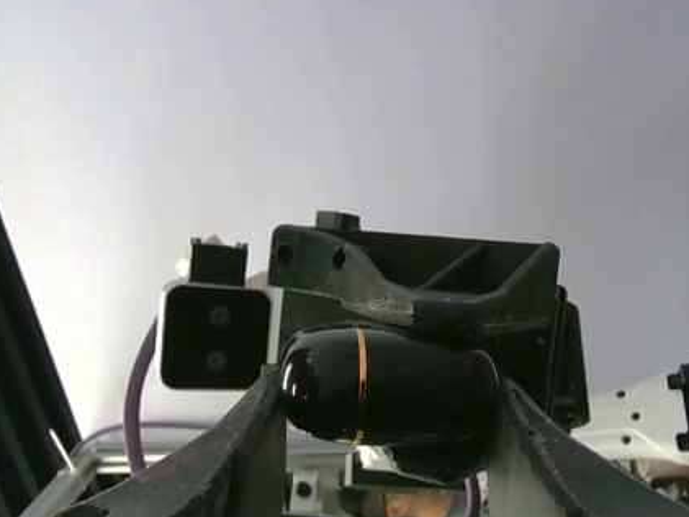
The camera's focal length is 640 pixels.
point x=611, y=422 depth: 19.6 inches
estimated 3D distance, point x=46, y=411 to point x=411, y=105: 86.6 inches
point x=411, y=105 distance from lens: 28.3 inches
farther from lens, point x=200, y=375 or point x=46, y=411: Point x=46, y=411
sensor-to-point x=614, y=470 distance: 3.4 inches
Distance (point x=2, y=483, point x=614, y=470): 111.7 inches
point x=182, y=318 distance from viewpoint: 10.0 inches
